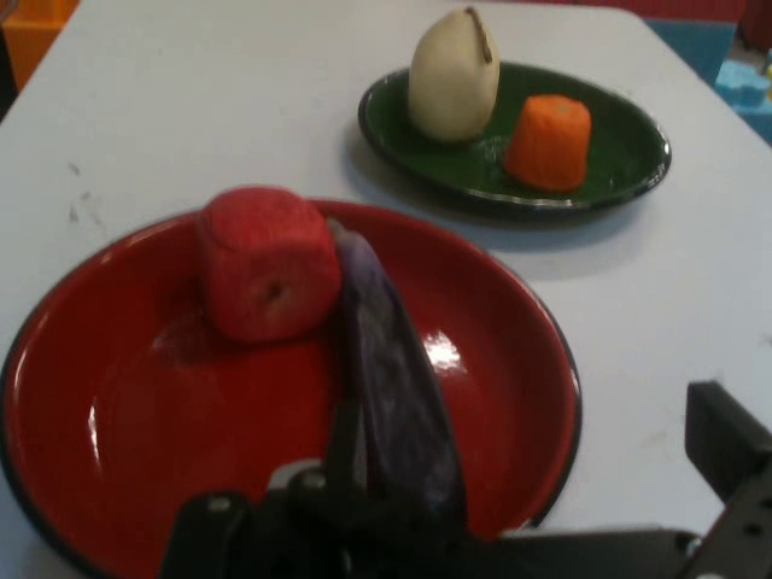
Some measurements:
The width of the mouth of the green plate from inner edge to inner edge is 21 centimetres.
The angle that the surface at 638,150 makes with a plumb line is 41°.
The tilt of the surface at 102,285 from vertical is 28°.
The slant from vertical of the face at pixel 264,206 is 89°.
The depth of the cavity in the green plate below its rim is 3 centimetres.
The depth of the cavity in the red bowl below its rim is 4 centimetres.
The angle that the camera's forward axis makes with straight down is 51°.
